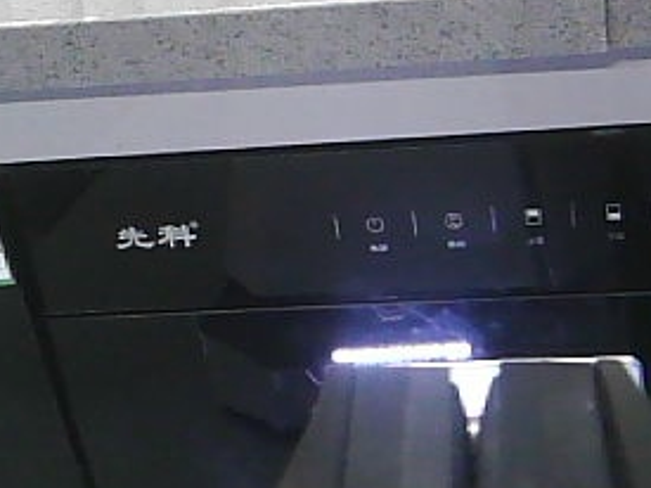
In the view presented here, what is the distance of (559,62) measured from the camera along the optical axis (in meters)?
0.618

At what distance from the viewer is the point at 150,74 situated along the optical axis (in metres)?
0.668

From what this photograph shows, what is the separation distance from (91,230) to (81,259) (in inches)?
0.89

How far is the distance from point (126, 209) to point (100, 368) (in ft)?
0.404

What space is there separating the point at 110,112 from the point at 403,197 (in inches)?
6.95

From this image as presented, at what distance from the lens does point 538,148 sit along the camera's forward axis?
653mm

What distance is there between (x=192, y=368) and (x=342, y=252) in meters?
0.138

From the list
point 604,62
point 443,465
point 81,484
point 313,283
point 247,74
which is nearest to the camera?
point 443,465

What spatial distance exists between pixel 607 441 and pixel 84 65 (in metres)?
0.607

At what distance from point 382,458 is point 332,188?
60.1 centimetres

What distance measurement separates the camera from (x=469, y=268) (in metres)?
0.703

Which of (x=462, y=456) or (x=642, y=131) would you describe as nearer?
(x=462, y=456)

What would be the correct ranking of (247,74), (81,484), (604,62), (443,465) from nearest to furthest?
(443,465), (604,62), (247,74), (81,484)

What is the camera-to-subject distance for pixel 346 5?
617 millimetres

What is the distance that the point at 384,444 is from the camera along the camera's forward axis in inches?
3.91

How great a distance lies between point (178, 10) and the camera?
2.124 ft

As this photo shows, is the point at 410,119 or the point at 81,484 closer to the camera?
the point at 410,119

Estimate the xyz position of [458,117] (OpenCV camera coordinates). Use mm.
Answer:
(74, -71, 651)

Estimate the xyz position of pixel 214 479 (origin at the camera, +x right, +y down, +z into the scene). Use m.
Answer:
(-0.073, 0.158, 0.830)

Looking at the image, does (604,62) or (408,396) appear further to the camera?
(604,62)

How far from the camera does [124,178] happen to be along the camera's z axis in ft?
2.366

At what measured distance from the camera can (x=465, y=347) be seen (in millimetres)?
728

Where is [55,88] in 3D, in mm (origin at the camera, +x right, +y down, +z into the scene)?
(-152, -90, 689)
